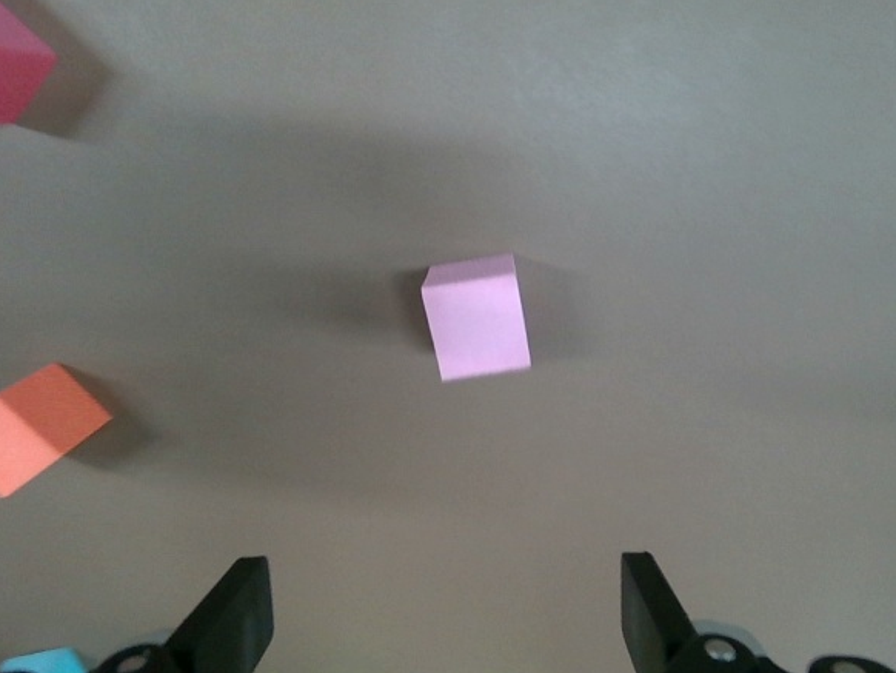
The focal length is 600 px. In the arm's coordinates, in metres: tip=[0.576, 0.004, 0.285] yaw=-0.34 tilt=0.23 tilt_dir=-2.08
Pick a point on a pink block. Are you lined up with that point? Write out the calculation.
Pink block: pixel (471, 296)
Where the gripper would land: (479, 318)
Offset right in the image ≈ -0.005 m
Offset up in the image ≈ 0.014 m
Image right, in the arm's axes = (cos(yaw), sin(yaw)) = (cos(-0.34), sin(-0.34)) = (0.943, -0.333)
Image up, in the arm's axes = (-sin(yaw), cos(yaw)) = (0.333, 0.943)
Move = offset right × image right + offset up × image up = -0.005 × (0.943, -0.333) + 0.014 × (0.333, 0.943) = (0.000, 0.015) m
New position = tip + move = (0.576, 0.004) + (0.000, 0.015) = (0.576, 0.019) m
Distance to move = √(0.000² + 0.015²) = 0.015 m
Lined up (within 0.02 m)? 0.015 < 0.02, so yes
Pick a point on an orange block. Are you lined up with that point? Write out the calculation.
Orange block: pixel (43, 415)
Where the gripper would land: (479, 318)
Offset right in the image ≈ -0.317 m
Offset up in the image ≈ -0.077 m
Image right, in the arm's axes = (cos(yaw), sin(yaw)) = (cos(-0.34), sin(-0.34)) = (0.943, -0.333)
Image up, in the arm's axes = (-sin(yaw), cos(yaw)) = (0.333, 0.943)
Move = offset right × image right + offset up × image up = -0.317 × (0.943, -0.333) + (-0.077) × (0.333, 0.943) = (-0.325, 0.033) m
New position = tip + move = (0.576, 0.004) + (-0.325, 0.033) = (0.251, 0.037) m
Distance to move = √((-0.325)² + 0.033²) = 0.327 m
Lined up (within 0.02 m)? 0.327 ≥ 0.02, so no
